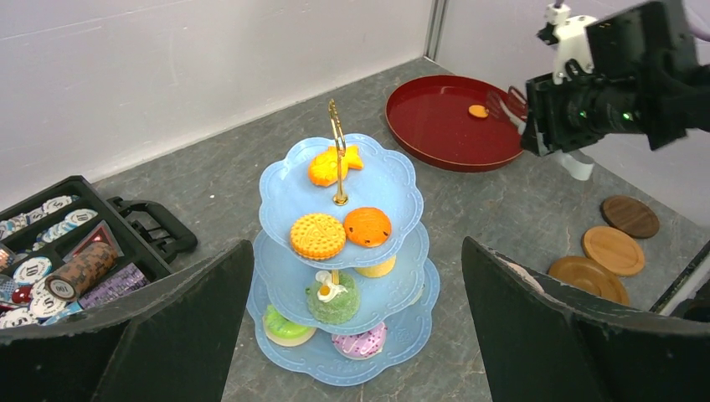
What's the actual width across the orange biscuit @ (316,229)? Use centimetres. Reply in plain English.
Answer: Side to side, the width of the orange biscuit @ (316,229) is about 4.7 centimeters.
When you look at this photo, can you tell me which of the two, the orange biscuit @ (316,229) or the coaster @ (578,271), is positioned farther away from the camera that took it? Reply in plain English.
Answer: Of the orange biscuit @ (316,229) and the coaster @ (578,271), the one sitting further away is the coaster.
